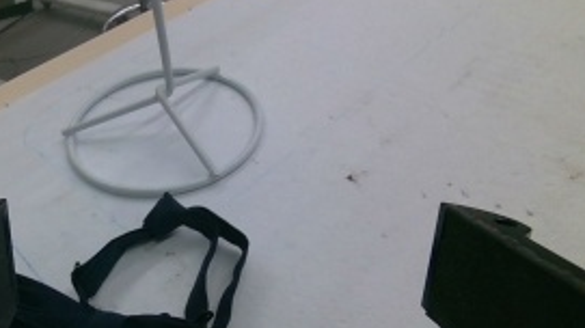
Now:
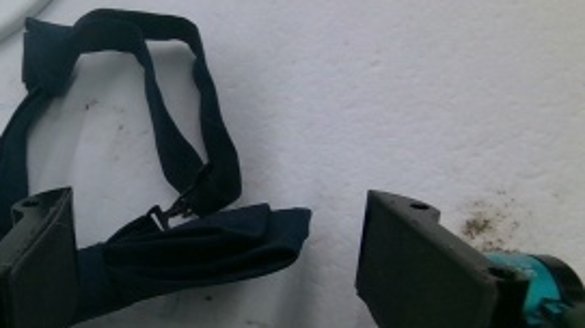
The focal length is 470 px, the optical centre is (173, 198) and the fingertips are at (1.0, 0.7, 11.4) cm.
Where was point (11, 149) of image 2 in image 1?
[112, 251]
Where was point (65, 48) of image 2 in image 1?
[175, 217]
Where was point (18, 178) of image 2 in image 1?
[106, 266]
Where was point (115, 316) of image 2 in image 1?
out of view
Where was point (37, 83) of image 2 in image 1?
[149, 225]
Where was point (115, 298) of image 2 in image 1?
out of view
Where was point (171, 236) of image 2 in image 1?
[167, 319]
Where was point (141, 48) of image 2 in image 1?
[214, 239]
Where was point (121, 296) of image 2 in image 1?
out of view
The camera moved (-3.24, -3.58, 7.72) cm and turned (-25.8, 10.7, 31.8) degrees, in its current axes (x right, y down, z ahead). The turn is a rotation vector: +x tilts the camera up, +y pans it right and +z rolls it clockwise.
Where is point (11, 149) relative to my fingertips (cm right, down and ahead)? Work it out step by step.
In image 1: (112, 251)
Lens distortion: small
Corrected for the turn = (112, 251) rotated by (25.8, -10.7, -31.8) degrees = (-1, 95)
Disparity in y = 95 - 149 = -54 px
Pixels from centre = 95 - 198 = -103 px
Depth = (focal length · move down - pixels from centre · move ahead) / disparity = (470 · (-3.58) - (-103) · 7.72) / (-54) = (-1682.6 - (-795.16)) / (-54) = -887.44 / (-54) = 16.4 cm
Right of the camera = (x - centre x) · depth / focal length = (11 - 173) · 16.4 / 470 = -5.7 cm
Down from the camera = (y - centre y) · depth / focal length = (149 - 198) · 16.4 / 470 = -1.7 cm
From the fingertips = (right, down, depth) - fingertips = (-5.7, -1.7, 16.4) - (1.0, 0.7, 11.4) = (-6.7, -2.4, 5.0) cm
Between the fingers? no
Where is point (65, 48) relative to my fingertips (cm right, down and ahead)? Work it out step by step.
In image 1: (175, 217)
Lens distortion: small
Corrected for the turn = (175, 217) rotated by (25.8, -10.7, -31.8) degrees = (34, 25)
Disparity in x = 34 - 65 = -31 px
Pixels from centre = 34 - 173 = -139 px
Depth = (focal length · move right - pixels from centre · move ahead) / disparity = (470 · (-3.24) - (-139) · 7.72) / (-31) = (-1522.8 - (-1073.08)) / (-31) = -449.72 / (-31) = 14.5 cm
Right of the camera = (x - centre x) · depth / focal length = (65 - 173) · 14.5 / 470 = -3.3 cm
Down from the camera = (y - centre y) · depth / focal length = (48 - 198) · 14.5 / 470 = -4.6 cm
From the fingertips = (right, down, depth) - fingertips = (-3.3, -4.6, 14.5) - (1.0, 0.7, 11.4) = (-4.3, -5.3, 3.1) cm
Between the fingers? no
